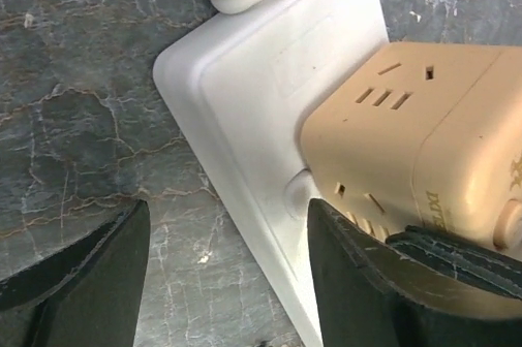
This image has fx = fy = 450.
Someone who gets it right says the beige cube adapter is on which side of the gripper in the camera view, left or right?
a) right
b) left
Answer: a)
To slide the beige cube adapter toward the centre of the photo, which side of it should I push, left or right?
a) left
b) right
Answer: b)
